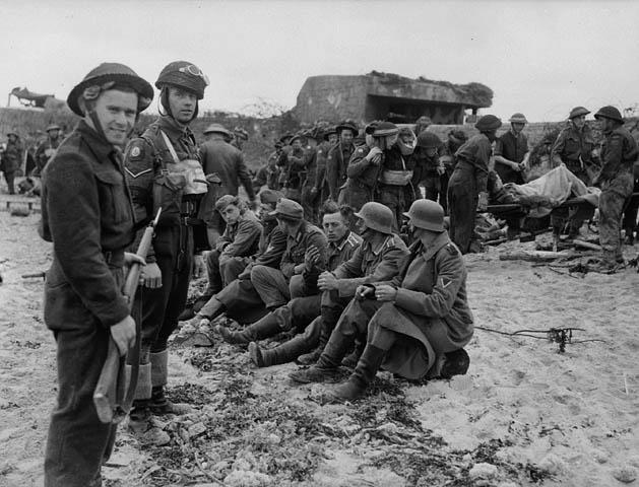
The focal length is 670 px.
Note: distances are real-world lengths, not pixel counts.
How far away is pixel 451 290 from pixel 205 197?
5.87 ft

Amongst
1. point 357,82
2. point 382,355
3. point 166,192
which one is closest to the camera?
point 166,192

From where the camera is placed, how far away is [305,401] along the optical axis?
454 cm

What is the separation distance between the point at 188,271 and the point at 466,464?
1.93 meters

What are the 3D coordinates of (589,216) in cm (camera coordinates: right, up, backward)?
(372, 37, -919)

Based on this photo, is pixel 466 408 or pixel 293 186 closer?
pixel 466 408

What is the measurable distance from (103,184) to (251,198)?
20.6ft

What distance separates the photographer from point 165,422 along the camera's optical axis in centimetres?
410

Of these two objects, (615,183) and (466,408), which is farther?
(615,183)

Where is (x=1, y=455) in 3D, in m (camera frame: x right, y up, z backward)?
(-1.74, -1.16, -3.64)

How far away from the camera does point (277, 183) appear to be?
14766 millimetres

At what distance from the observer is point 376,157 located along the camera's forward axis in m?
7.66

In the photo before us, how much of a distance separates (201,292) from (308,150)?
15.8 ft

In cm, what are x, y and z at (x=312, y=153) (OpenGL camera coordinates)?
(-13, 162, -1203)

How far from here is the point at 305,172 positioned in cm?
1224

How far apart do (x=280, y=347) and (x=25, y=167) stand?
17.1m

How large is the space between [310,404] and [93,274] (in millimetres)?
2340

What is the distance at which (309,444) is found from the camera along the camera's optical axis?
12.6ft

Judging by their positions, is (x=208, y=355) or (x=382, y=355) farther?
(x=208, y=355)

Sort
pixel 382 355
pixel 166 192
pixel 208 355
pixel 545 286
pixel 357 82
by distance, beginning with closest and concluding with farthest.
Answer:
1. pixel 166 192
2. pixel 382 355
3. pixel 208 355
4. pixel 545 286
5. pixel 357 82

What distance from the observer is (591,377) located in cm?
490

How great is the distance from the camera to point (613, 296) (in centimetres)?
718

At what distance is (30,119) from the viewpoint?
24.9 meters
